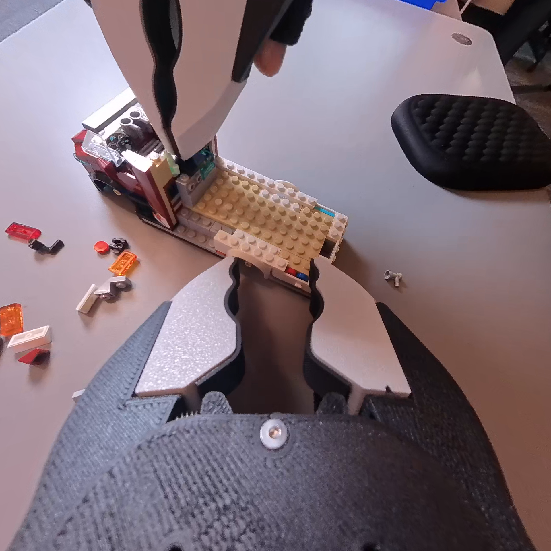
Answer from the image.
Q1. If I'm looking through this camera, how far away is the point at (x=276, y=335), in centimetres? Answer in JSON.
A1. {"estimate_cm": 14.7}

Q2. Given the point at (x=362, y=249) and the point at (x=287, y=351), return the one closer to the camera. Answer in JSON.
A2. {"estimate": "point at (x=287, y=351)"}

Q3. How far from the camera would you say the point at (x=84, y=112) is, in centimetres? Answer in JSON.
A3. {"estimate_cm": 19.6}

Q4. What's the range from the camera to the point at (x=294, y=48), in centimetres? Answer in JSON.
A4. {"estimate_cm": 29.1}

